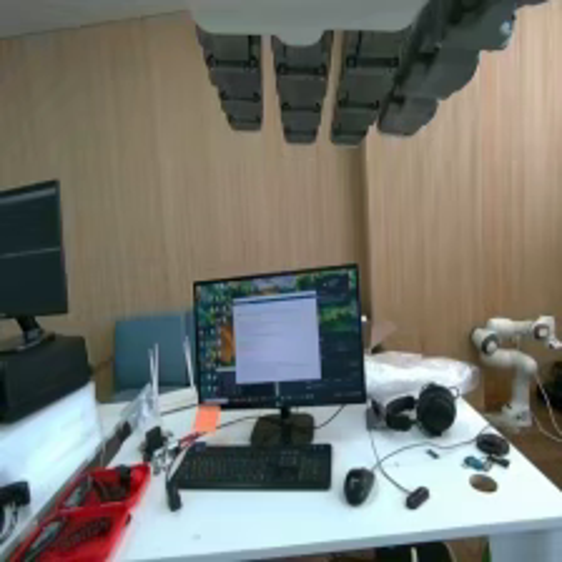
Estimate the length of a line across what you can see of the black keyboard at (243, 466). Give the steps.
True size: about 43.5 cm
Edges: (179, 466), (329, 466)
Size in pixels = 329 - 179 = 150 px
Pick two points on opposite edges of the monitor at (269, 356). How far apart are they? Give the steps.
True size: about 54.0 cm
Edges: (196, 361), (361, 351)
Size in pixels = sqrt((361 - 196)^2 + (361 - 351)^2) = 165 px
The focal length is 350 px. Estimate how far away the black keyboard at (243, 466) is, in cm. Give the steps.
Distance from the camera = focal length * true size / size in pixels = 350 * 43.5 / 150 = 101.5 cm
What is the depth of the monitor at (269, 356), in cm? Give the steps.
Distance from the camera = focal length * true size / size in pixels = 350 * 54.0 / 165 = 114.5 cm
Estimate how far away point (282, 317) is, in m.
1.107
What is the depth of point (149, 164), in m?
2.872
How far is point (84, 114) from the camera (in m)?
2.855
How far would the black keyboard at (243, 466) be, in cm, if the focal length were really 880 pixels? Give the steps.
Distance from the camera = focal length * true size / size in pixels = 880 * 43.5 / 150 = 255.2 cm
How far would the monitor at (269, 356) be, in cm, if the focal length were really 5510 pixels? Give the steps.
Distance from the camera = focal length * true size / size in pixels = 5510 * 54.0 / 165 = 1803.3 cm
